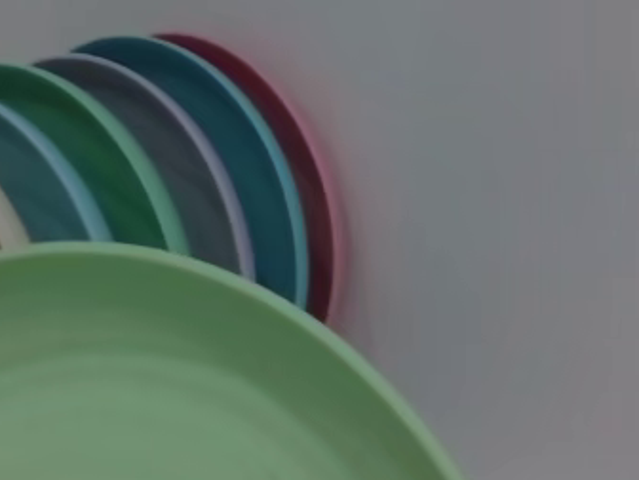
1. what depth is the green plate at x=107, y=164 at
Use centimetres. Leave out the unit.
42.5
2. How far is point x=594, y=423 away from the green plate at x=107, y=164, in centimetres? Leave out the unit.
22.4
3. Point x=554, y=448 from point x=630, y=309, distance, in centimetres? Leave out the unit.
7.7
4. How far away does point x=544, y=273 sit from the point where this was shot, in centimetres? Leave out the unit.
47.2
